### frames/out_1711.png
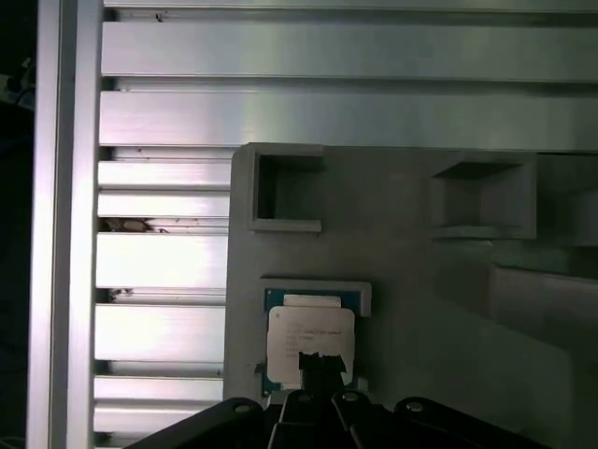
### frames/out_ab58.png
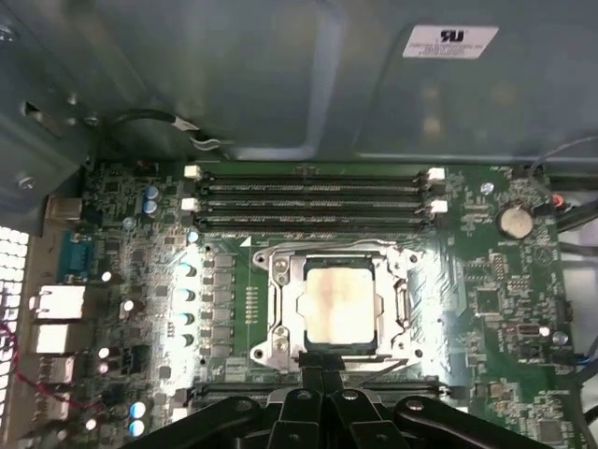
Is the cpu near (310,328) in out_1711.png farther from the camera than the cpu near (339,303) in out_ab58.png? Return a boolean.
false
